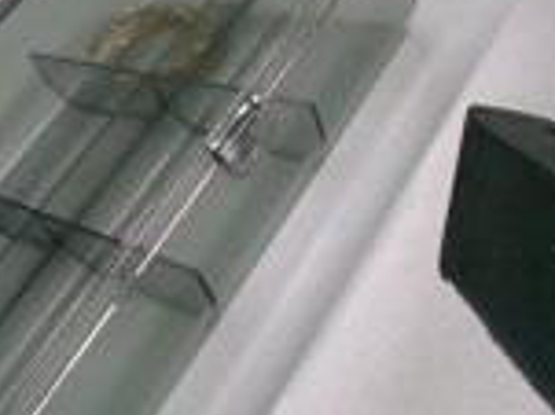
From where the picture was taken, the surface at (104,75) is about eleven inches away.
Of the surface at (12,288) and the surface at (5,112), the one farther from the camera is the surface at (5,112).
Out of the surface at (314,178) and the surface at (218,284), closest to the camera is the surface at (218,284).
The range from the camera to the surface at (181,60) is eleven inches.
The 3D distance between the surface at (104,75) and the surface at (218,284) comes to four inches.
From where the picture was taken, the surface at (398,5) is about ten inches away.
